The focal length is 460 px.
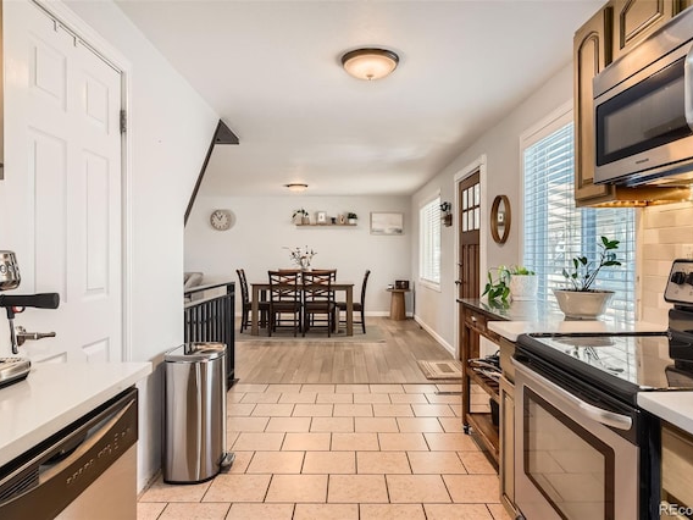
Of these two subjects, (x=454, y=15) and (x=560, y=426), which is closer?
(x=560, y=426)

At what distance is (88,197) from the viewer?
186 centimetres

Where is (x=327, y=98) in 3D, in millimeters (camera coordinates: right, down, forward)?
(-133, -1132, 3205)

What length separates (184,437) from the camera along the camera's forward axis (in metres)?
2.38

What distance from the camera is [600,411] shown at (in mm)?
1165

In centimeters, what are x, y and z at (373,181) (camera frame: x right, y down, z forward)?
(42, -120, 700)

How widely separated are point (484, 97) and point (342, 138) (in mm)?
1538

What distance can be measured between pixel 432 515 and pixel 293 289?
465 cm

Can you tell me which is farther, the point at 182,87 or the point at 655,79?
the point at 182,87

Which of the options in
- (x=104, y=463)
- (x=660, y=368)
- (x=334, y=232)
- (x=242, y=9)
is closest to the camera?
(x=104, y=463)

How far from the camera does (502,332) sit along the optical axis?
2.02m

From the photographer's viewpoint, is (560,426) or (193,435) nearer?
(560,426)

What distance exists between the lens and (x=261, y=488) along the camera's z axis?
92.5 inches

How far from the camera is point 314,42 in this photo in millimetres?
2356

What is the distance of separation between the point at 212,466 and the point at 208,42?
224cm

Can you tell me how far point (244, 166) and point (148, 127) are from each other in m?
3.51

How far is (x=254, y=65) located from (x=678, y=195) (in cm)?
221

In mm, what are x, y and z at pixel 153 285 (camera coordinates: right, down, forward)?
(-1033, 134, 2448)

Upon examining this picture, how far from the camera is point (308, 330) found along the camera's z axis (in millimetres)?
6966

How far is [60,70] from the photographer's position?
170 centimetres

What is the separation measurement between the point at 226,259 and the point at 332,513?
23.7 feet

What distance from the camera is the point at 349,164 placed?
18.6 feet

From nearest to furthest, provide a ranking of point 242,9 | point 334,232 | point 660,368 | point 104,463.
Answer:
point 104,463 → point 660,368 → point 242,9 → point 334,232
